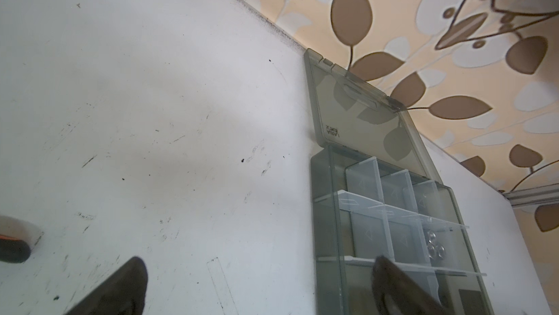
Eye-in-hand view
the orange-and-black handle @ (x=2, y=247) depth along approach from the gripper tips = 4.1 cm
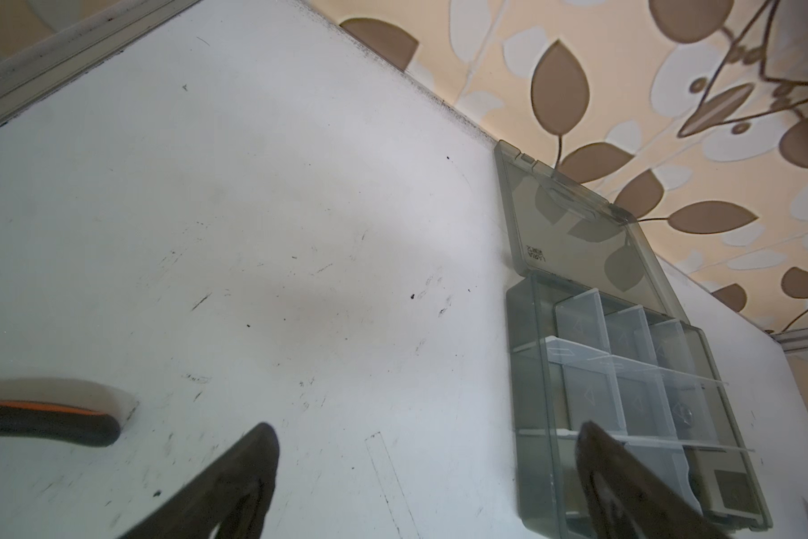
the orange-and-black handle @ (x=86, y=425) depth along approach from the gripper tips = 3.4 cm
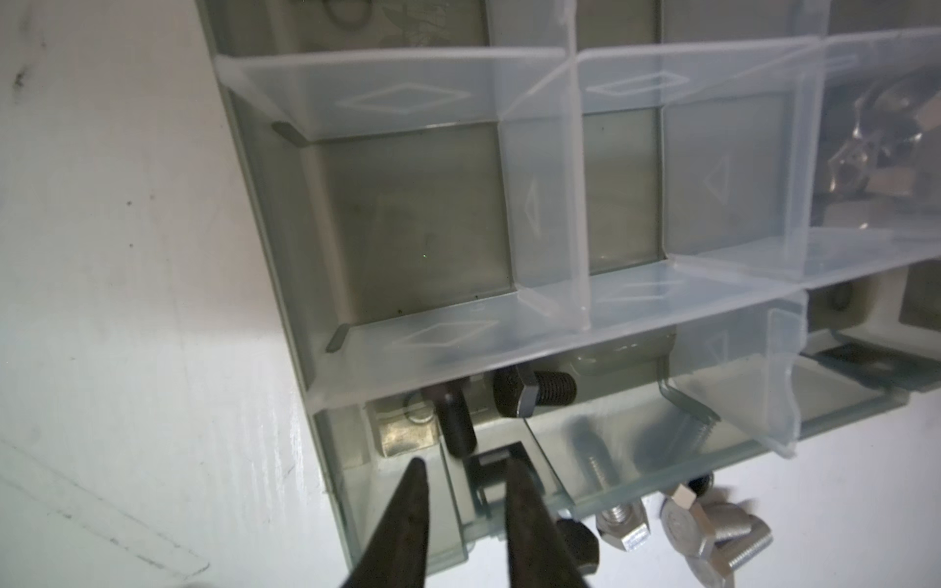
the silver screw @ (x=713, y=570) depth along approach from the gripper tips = 3.2 cm
